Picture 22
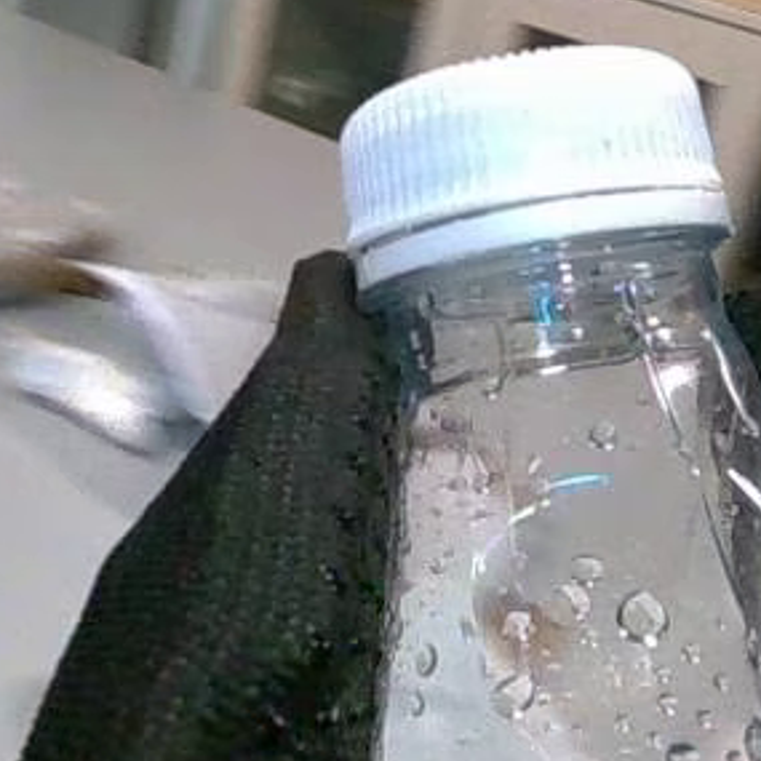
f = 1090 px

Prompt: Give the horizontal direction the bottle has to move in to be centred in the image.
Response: Left.

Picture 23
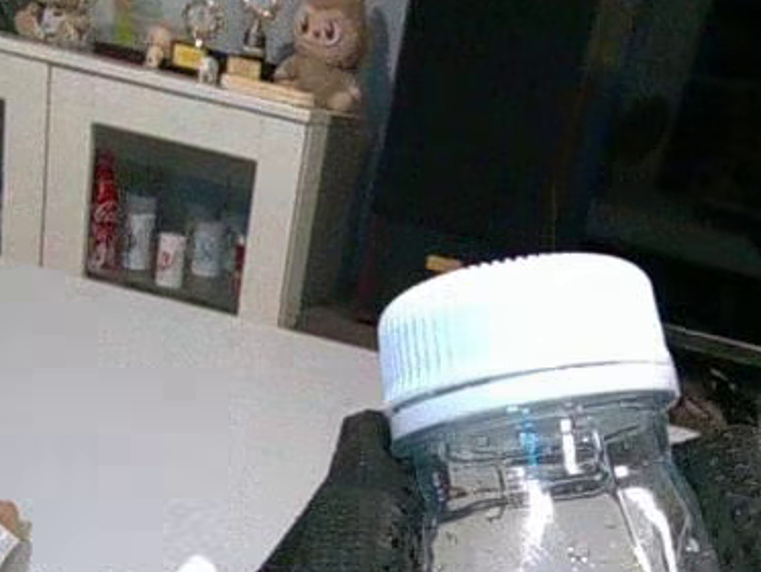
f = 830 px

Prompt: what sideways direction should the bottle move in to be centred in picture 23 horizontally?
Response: Right.

